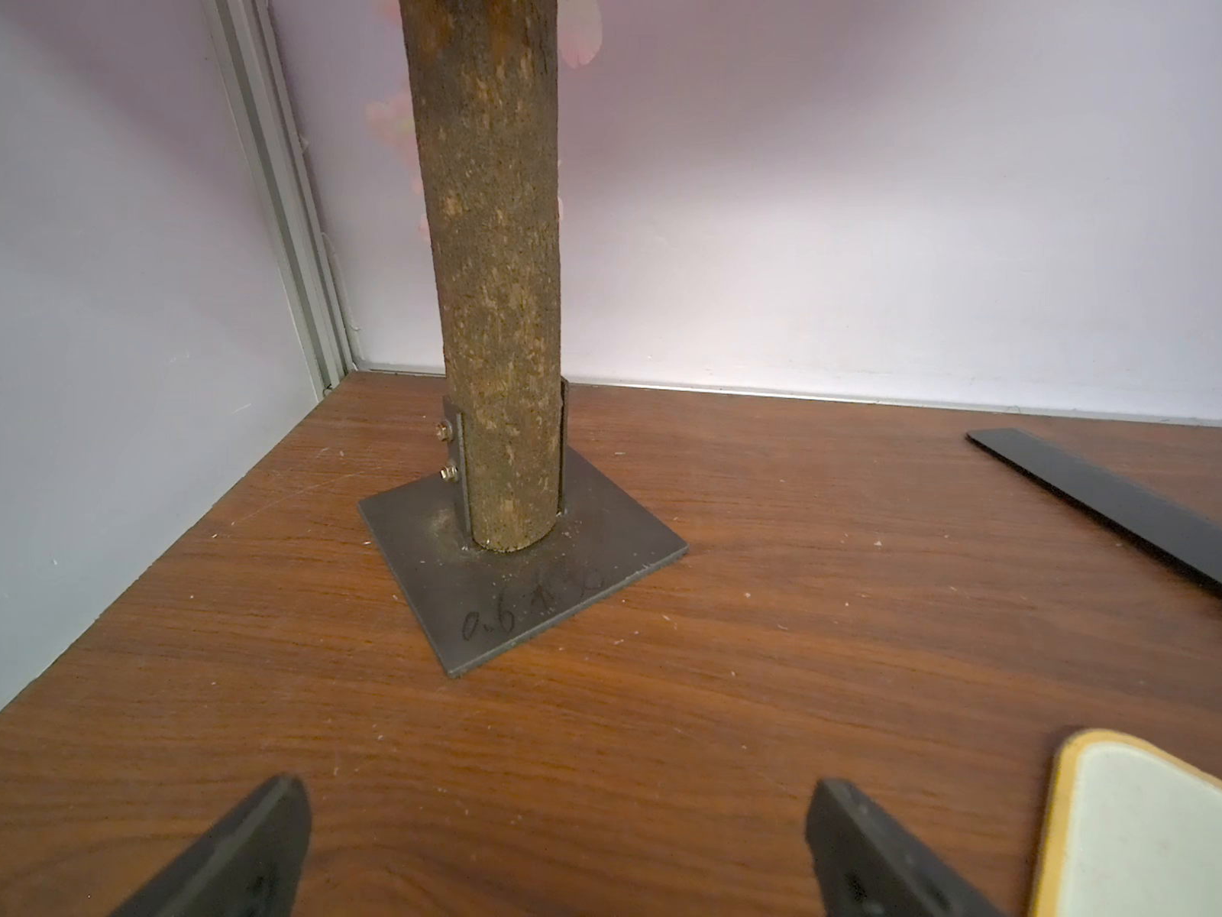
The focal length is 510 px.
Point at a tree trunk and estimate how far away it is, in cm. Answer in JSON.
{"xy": [481, 46], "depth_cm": 15.2}
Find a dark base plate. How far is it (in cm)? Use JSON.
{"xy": [486, 600], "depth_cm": 24.5}
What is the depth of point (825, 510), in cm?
30.0
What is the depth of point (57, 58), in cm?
26.0
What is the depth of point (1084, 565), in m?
0.26
